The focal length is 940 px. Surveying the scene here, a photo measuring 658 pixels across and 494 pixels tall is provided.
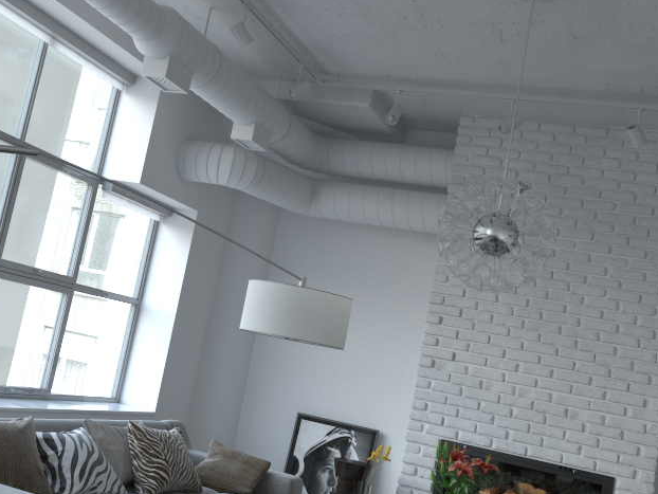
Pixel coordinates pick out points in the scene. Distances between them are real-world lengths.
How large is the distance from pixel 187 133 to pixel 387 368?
2433 millimetres

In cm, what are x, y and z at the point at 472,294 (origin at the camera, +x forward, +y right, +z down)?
(683, 102, 34)

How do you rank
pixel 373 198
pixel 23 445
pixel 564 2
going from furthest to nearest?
pixel 373 198
pixel 564 2
pixel 23 445

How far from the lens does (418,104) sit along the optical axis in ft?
23.2

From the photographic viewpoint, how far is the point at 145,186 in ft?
21.5

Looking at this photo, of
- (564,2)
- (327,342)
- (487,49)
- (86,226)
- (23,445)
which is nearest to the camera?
(327,342)

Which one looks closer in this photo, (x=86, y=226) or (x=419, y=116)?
(x=86, y=226)

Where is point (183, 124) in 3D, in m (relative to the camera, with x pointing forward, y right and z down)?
(6.89, -1.08, -0.91)

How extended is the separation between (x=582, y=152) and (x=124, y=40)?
10.8ft

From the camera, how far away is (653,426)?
633cm

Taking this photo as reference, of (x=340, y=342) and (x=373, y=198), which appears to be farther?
(x=373, y=198)

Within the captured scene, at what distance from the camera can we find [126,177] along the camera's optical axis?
647cm

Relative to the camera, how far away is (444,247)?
4.48 metres

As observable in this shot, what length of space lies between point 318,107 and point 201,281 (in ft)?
5.57

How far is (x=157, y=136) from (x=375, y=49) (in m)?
1.68

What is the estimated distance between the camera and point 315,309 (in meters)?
3.62

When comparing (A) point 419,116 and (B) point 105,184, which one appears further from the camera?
(A) point 419,116

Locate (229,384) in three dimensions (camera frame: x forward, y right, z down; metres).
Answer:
(7.74, -0.82, 1.13)

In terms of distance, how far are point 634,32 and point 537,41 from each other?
56 cm

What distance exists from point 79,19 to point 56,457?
2.72m

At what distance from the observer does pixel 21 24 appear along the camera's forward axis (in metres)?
5.47

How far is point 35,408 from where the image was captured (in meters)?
5.66

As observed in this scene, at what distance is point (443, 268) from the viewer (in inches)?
273
